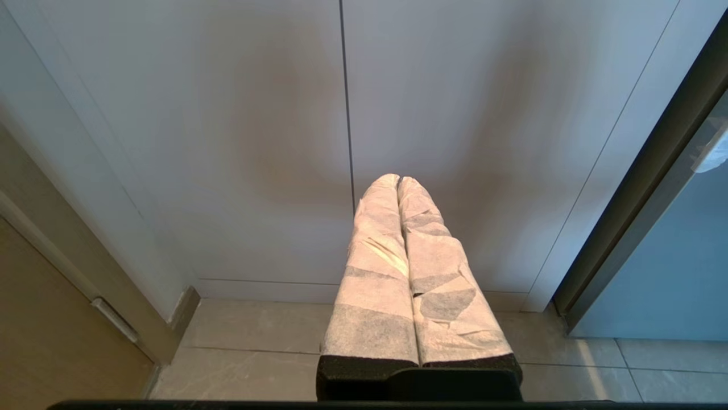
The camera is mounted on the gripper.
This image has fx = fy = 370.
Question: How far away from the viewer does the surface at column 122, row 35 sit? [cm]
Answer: 56.0 cm

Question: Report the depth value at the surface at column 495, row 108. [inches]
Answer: 24.6 in

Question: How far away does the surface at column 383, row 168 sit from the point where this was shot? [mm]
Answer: 723 mm

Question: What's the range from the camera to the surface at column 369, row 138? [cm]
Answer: 68.4 cm

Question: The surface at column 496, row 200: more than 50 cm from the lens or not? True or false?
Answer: true

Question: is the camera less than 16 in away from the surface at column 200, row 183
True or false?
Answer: false

